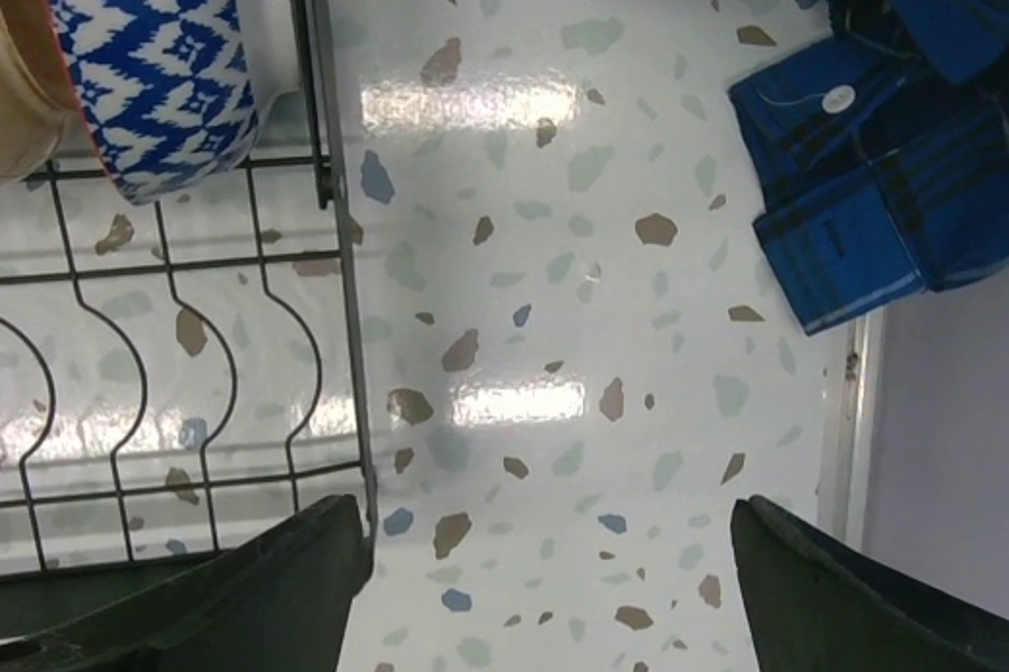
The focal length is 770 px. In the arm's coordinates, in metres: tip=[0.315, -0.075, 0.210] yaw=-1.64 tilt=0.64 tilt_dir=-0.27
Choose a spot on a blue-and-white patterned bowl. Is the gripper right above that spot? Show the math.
Blue-and-white patterned bowl: at (144, 8)
Going straight down, the gripper lands at: (481, 344)
Gap right in the image ~ -0.090 m
Gap up in the image ~ 0.107 m
Image right, in the arm's axes = (cos(yaw), sin(yaw)) = (cos(-1.64), sin(-1.64)) = (-0.069, -0.998)
Image up, in the arm's axes = (-sin(yaw), cos(yaw)) = (0.998, -0.069)
Move = gap right * image right + gap up * image up = -0.090 * (-0.069, -0.998) + 0.107 * (0.998, -0.069) = (0.113, 0.082) m
New position = tip + move = (0.315, -0.075) + (0.113, 0.082) = (0.428, 0.007) m
Length of the move = sqrt(0.113**2 + 0.082**2) = 0.140 m
Lined up (within 0.02 m)? 0.140 >= 0.02, so no
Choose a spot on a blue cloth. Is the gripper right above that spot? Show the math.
Blue cloth: at (918, 144)
Going straight down, the gripper lands at: (481, 344)
Gap right in the image ~ 0.175 m
Gap up in the image ~ 0.084 m
Image right, in the arm's axes = (cos(yaw), sin(yaw)) = (cos(-1.64), sin(-1.64)) = (-0.069, -0.998)
Image up, in the arm's axes = (-sin(yaw), cos(yaw)) = (0.998, -0.069)
Move = gap right * image right + gap up * image up = 0.175 * (-0.069, -0.998) + 0.084 * (0.998, -0.069) = (0.072, -0.180) m
New position = tip + move = (0.315, -0.075) + (0.072, -0.180) = (0.387, -0.255) m
Length of the move = sqrt(0.072**2 + (-0.180)**2) = 0.194 m
Lined up (within 0.02 m)? 0.194 >= 0.02, so no
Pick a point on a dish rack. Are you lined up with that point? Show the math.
Dish rack: at (150, 454)
Going straight down, the gripper lands at: (481, 344)
Gap right in the image ~ -0.148 m
Gap up in the image ~ -0.045 m
Image right, in the arm's axes = (cos(yaw), sin(yaw)) = (cos(-1.64), sin(-1.64)) = (-0.069, -0.998)
Image up, in the arm's axes = (-sin(yaw), cos(yaw)) = (0.998, -0.069)
Move = gap right * image right + gap up * image up = -0.148 * (-0.069, -0.998) + (-0.045) * (0.998, -0.069) = (-0.035, 0.151) m
New position = tip + move = (0.315, -0.075) + (-0.035, 0.151) = (0.280, 0.076) m
Length of the move = sqrt((-0.035)**2 + 0.151**2) = 0.155 m
Lined up (within 0.02 m)? 0.155 >= 0.02, so no
